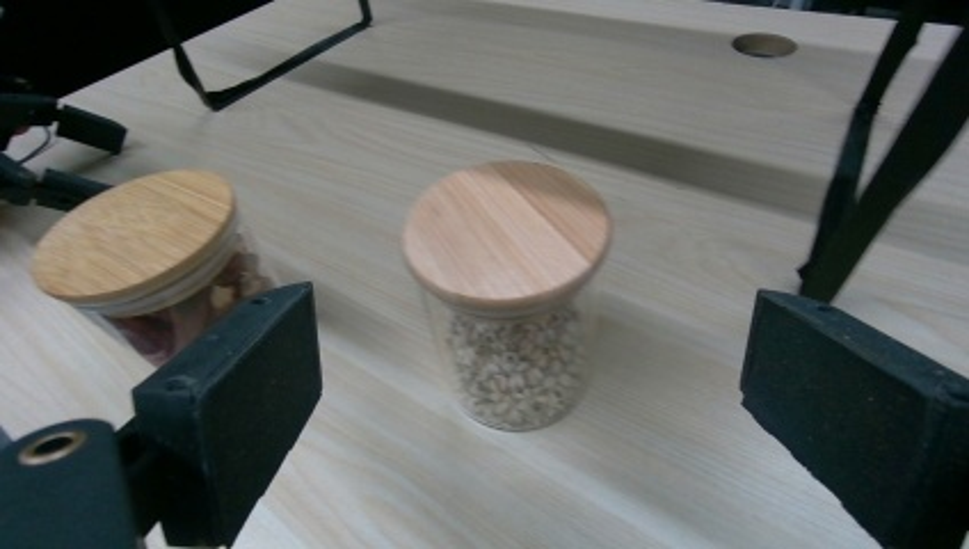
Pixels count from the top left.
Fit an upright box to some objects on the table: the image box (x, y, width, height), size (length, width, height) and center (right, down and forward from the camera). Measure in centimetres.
1. glass jar with wooden lid: [402, 160, 210, 270]; [6.3, 6.1, 8.7]; [1.1, 1.4, 18.9] cm

